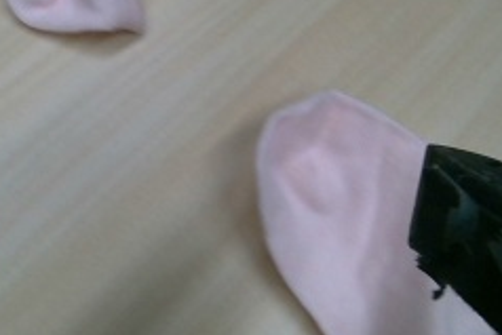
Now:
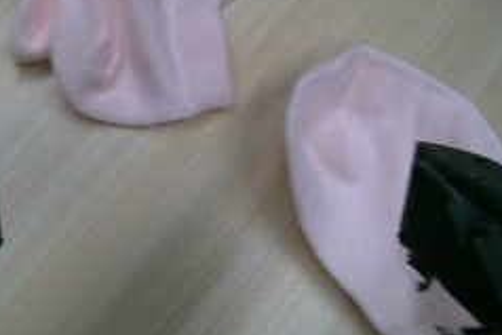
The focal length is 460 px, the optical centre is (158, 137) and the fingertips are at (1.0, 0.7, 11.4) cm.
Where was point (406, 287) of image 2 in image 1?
[363, 312]
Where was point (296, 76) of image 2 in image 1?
[269, 113]
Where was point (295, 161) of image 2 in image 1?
[265, 187]
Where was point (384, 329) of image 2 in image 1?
out of view
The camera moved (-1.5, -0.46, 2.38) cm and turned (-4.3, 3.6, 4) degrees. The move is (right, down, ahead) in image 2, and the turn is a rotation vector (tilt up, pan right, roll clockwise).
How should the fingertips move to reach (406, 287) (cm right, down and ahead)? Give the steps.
Match in image 1: (363, 312)
Lens distortion: small
Corrected for the turn = (363, 312) rotated by (4.3, -3.6, -4) degrees = (335, 257)
Parallax in x = 335 − 406 = -71 px
Pixels from centre = 335 − 158 = 177 px
Depth = (focal length × move right − pixels from centre × move ahead) ÷ parallax = (460 × (-1.5) − 177 × 2.38) ÷ (-71) = (-690 − 421.26) ÷ (-71) = -1111.26 ÷ (-71) = 15.7 cm
Right of the camera = (x − centre x) × depth ÷ focal length = (406 − 158) × 15.7 ÷ 460 = 8.5 cm
Down from the camera = (y − centre y) × depth ÷ focal length = (287 − 137) × 15.7 ÷ 460 = 5.1 cm
Offset = (right, down, depth) − fingertips = (8.5, 5.1, 15.7) − (1.0, 0.7, 11.4) = (7.5, 4.4, 4.3) cm
Is that point where the fingertips would close? no
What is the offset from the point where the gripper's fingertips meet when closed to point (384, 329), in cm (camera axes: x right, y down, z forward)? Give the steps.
Match in image 1: out of view, so can't triangulate
Estimated depth ≈ 14.8 cm
Right of the camera ≈ 7.4 cm
Down from the camera ≈ 6.3 cm
Offset = (right, down, depth) − fingertips = (7.4, 6.3, 14.8) − (1.0, 0.7, 11.4) = (6.4, 5.6, 3.4) cm
Is that point where the fingertips would close? no
